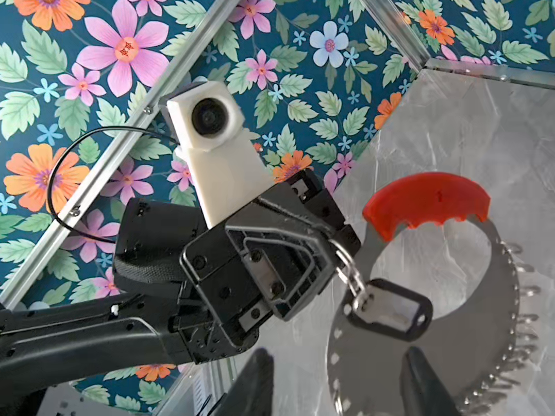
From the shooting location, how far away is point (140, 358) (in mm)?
321

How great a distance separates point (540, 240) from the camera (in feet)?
1.236

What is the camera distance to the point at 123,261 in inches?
10.70

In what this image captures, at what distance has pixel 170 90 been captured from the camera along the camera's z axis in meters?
0.631

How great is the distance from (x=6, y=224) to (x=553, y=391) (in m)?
0.829

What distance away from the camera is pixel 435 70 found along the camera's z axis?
2.160 ft

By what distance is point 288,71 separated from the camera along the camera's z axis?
702 mm

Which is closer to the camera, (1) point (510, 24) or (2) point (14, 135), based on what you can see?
(1) point (510, 24)

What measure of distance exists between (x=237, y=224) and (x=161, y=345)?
15.5 cm

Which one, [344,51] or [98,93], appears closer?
[98,93]

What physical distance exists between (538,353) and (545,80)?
37.5 centimetres

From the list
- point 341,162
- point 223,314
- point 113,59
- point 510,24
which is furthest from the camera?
point 341,162

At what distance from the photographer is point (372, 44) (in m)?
0.720

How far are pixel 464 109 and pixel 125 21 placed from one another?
59.7 cm

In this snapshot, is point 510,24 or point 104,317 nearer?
point 104,317

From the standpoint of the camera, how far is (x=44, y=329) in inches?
13.57

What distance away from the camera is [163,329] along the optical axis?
0.301 metres

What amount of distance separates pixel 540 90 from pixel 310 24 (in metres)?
0.436

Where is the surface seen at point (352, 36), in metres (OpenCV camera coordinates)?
(0.165, -0.350, 0.703)

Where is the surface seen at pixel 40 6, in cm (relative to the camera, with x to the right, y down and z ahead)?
(-35.8, -29.5, 57.1)

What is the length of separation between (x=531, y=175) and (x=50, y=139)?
759 millimetres

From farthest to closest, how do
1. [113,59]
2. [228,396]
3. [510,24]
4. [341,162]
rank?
1. [341,162]
2. [113,59]
3. [510,24]
4. [228,396]

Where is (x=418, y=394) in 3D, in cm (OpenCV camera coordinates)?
(3.1, 3.8, 7.6)
